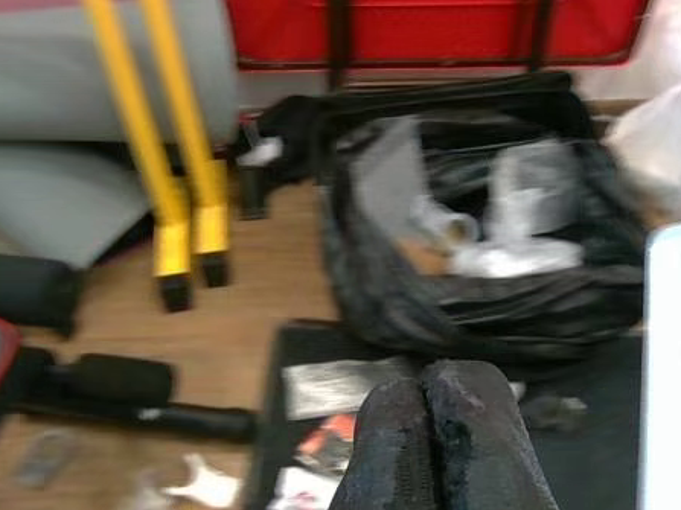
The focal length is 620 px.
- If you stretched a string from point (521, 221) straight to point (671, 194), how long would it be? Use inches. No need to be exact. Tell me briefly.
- Roughly 19 inches in a straight line.
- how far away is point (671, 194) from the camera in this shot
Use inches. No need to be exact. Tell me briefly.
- About 46 inches from the camera.
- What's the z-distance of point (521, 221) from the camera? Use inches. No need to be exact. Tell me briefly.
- Point (521, 221) sits about 36 inches away.
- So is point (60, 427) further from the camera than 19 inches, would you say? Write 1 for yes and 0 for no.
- 1
